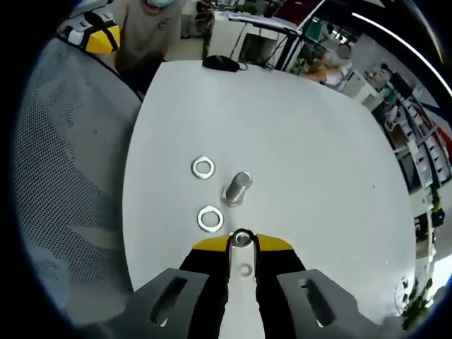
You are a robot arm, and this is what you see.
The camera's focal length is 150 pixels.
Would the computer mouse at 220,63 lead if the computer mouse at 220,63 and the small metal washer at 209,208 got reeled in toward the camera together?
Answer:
no
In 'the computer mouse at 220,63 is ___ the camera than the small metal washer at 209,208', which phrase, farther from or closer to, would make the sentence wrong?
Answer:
closer to
